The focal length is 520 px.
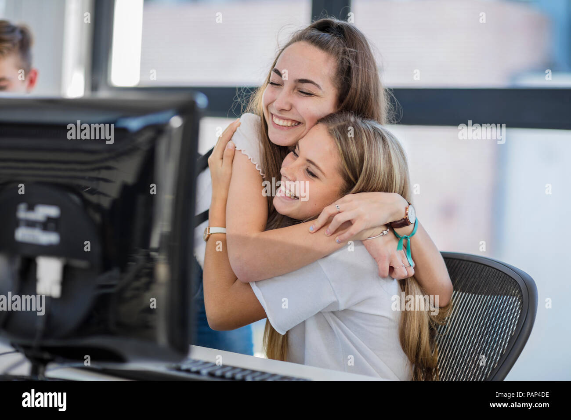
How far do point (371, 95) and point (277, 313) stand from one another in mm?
692

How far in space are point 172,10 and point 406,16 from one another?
1411mm

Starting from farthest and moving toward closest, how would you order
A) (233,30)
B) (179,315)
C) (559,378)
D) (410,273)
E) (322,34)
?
1. (233,30)
2. (559,378)
3. (322,34)
4. (410,273)
5. (179,315)

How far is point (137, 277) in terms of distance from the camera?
715 mm

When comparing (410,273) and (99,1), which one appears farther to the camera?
(99,1)

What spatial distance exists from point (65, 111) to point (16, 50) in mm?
1867

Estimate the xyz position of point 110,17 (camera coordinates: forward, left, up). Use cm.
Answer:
(325, 109, 120)

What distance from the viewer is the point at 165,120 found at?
708 millimetres

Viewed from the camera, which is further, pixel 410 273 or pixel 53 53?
pixel 53 53

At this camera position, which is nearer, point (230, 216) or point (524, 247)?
point (230, 216)

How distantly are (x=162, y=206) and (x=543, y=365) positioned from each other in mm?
2074

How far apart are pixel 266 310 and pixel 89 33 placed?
2732mm

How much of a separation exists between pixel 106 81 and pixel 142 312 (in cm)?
282

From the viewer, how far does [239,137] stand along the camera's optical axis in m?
1.46

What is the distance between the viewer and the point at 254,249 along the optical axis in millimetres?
1235

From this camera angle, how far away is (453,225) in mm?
2459

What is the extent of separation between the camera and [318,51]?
4.77 ft

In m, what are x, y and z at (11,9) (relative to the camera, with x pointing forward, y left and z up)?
(3.06, 1.61, 1.18)

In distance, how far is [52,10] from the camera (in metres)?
3.21

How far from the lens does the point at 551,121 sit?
209 centimetres

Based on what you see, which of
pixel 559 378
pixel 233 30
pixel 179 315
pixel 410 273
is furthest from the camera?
pixel 233 30

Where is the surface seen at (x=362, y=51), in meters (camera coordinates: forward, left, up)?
(1.47, -0.22, 0.45)

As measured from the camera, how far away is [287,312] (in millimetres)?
1157
